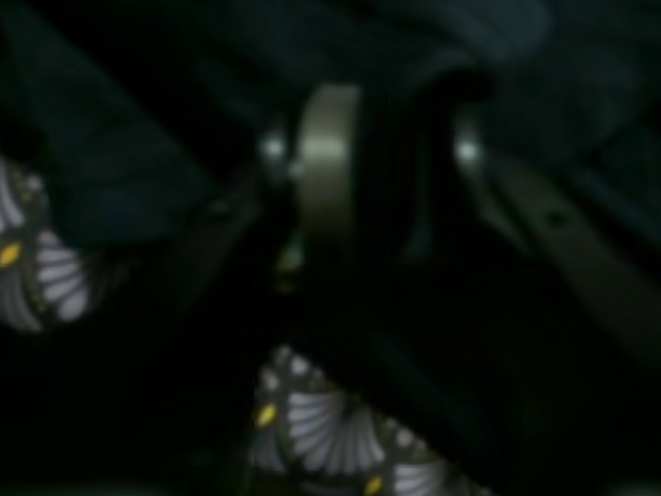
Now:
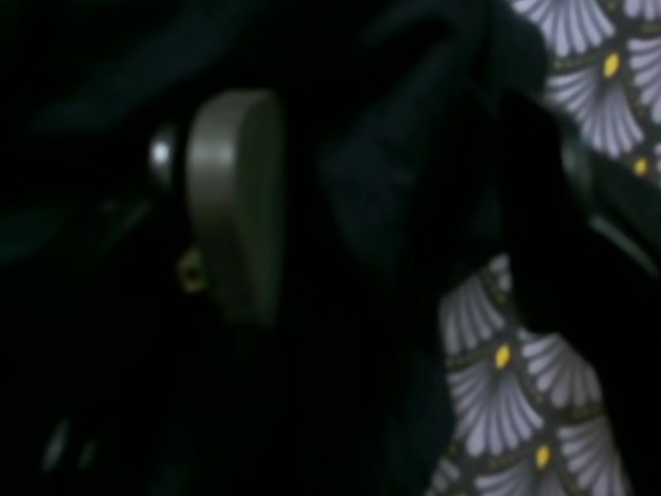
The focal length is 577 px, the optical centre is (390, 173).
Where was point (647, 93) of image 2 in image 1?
out of view
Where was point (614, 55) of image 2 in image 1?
out of view
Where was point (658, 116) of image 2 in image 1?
out of view
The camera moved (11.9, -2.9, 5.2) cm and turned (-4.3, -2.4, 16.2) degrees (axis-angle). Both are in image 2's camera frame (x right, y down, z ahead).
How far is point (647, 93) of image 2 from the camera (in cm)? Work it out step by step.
Match in image 1: out of view, so can't triangulate
Depth by eye: about 15.2 cm
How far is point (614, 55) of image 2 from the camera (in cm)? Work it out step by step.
Match in image 1: out of view, so can't triangulate
Depth by eye: about 14.9 cm
